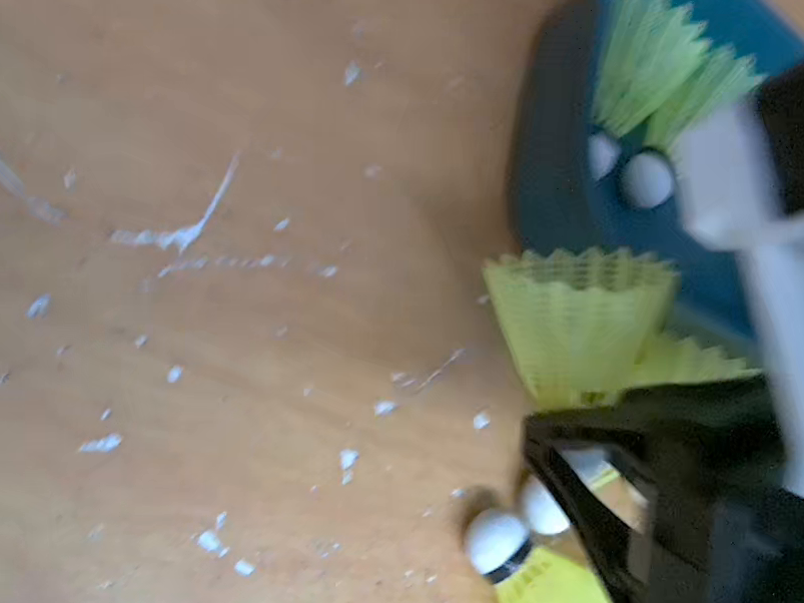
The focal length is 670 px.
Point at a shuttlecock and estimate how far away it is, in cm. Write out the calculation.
Location: (580, 305)
Opposite edges: (503, 336), (663, 316)
Span in the image = √((663 − 503)² + (336 − 316)²) = 161 px
Real span ≈ 5.3 cm
Depth = focal length × real span ÷ span in the image = 670 × 5.3 ÷ 161 = 22.1 cm
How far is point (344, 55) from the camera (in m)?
0.287
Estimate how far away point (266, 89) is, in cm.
26.7
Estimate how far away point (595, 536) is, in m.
0.186
